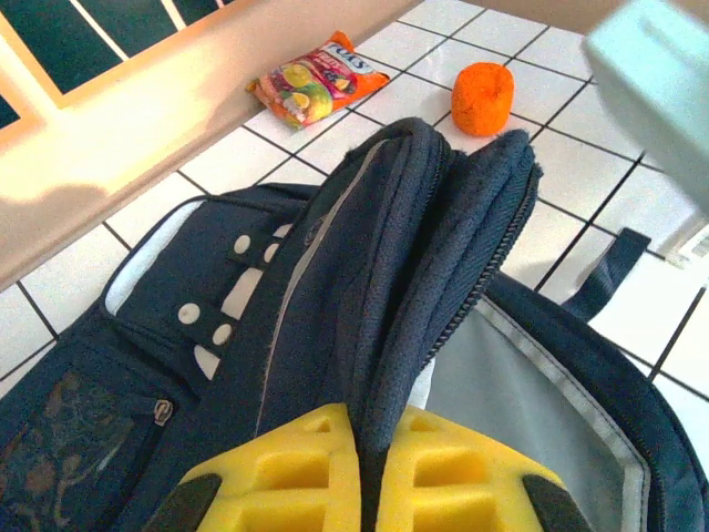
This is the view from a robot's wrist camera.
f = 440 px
Not the length, the width: how wide is the snack packet seen at 328,78? Report lengths in cm.
13.1

Distance of the snack packet seen at 328,78 relative to the bag seen at 318,296? Report lengths in cm.
45.8

If you measured from the camera, would the snack packet seen at 328,78 or the strap seen at 599,287 be closer?
strap

